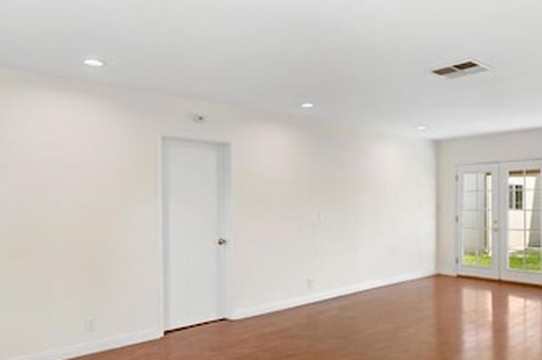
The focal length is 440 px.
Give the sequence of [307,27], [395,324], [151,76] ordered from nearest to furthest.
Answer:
[307,27] → [151,76] → [395,324]

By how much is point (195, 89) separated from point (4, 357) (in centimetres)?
306

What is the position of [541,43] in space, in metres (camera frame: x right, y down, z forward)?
(2.00, -1.00, 3.24)

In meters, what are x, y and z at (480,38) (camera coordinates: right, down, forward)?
(1.51, -1.00, 3.17)

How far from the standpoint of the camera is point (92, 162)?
443cm

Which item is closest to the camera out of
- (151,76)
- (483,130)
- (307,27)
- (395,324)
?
(307,27)

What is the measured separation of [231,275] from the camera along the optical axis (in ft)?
17.8

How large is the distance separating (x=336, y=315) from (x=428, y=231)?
12.0 feet

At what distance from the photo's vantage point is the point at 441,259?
8.50m

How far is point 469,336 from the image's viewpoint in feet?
15.0

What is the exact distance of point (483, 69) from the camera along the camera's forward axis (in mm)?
3888

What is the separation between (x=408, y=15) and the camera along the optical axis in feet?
9.18

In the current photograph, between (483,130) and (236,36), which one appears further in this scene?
(483,130)

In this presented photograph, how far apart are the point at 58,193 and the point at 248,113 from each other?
97.5 inches

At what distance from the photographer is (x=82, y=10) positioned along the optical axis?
2.83 metres

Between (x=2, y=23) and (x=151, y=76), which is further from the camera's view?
(x=151, y=76)

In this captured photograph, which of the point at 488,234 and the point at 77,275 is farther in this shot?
the point at 488,234

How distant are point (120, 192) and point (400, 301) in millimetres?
4134

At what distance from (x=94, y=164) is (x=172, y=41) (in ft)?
5.69

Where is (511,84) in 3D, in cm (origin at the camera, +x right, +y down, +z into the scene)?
(241, -94, 437)

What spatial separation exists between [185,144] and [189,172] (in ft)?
1.08

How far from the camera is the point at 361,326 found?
507 centimetres

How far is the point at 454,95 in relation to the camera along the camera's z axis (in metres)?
4.87
